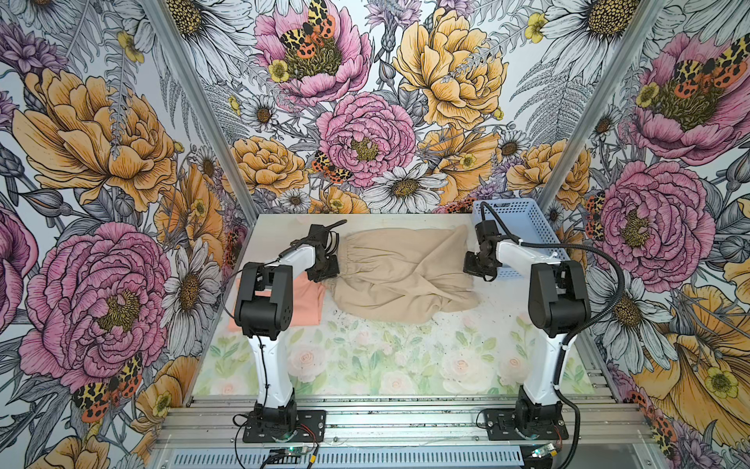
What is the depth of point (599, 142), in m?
0.92
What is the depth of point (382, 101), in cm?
92.0
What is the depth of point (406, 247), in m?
1.10
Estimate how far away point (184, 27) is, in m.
0.77
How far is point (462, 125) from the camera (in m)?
0.98
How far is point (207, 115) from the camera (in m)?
0.91
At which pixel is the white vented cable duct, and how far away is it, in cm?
(349, 458), 71.8 cm
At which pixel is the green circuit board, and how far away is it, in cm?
(295, 450), 72.2 cm
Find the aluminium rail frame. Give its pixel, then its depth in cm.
(190, 421), 81.0 cm
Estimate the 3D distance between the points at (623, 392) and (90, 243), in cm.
134.0
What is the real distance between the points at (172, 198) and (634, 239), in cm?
124.7
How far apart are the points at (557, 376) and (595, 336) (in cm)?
45.1
